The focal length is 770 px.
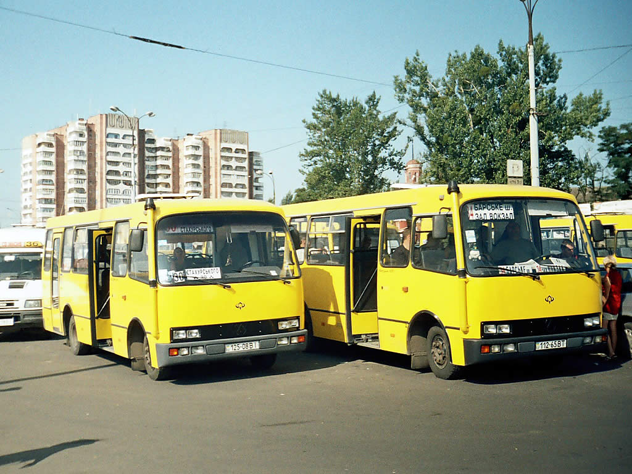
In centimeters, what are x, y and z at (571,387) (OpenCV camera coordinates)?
(316, 186, 946)

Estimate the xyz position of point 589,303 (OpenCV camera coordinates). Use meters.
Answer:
(3.61, 0.88, 10.10)

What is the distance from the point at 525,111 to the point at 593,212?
29.9 meters

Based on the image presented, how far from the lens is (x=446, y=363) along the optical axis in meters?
10.2

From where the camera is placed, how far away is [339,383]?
10531 mm

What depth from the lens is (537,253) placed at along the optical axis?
392 inches

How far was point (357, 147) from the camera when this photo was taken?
2522 inches

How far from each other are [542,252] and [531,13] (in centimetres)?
1256

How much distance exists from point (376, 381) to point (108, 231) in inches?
220

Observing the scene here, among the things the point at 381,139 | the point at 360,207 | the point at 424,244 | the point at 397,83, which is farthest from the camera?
the point at 381,139

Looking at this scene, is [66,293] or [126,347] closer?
[126,347]

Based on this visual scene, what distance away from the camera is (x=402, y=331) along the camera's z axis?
434 inches

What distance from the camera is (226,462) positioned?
6.43 metres

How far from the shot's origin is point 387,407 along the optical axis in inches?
342

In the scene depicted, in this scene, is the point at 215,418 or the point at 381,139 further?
the point at 381,139

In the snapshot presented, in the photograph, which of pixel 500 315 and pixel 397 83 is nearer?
pixel 500 315

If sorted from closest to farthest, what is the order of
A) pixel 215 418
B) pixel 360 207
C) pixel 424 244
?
pixel 215 418
pixel 424 244
pixel 360 207

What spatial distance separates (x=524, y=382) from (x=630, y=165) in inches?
1550

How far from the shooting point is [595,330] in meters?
10.1

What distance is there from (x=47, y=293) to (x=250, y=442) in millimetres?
10712

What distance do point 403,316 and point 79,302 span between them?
21.1 feet

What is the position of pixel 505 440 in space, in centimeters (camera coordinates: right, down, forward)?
(170, 182, 684)

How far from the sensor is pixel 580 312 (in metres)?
10.0
